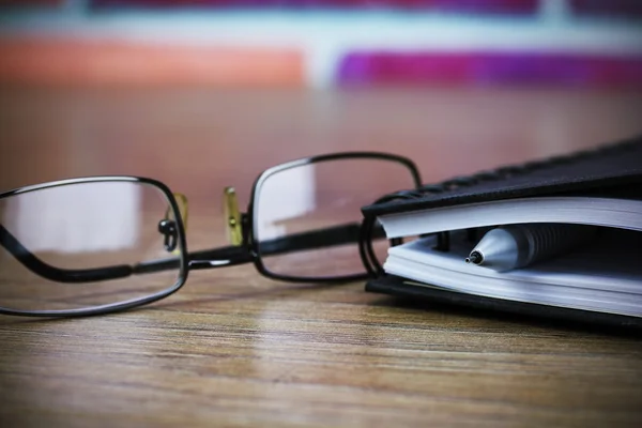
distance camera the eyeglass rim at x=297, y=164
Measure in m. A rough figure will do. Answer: Around 0.41m
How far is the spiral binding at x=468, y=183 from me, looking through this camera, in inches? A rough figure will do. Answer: Around 15in
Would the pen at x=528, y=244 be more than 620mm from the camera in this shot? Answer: No
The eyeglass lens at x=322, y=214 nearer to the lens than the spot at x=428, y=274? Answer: No
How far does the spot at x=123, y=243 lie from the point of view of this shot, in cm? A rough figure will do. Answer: Around 42cm
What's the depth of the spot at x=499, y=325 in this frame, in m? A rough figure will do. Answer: Around 0.34m
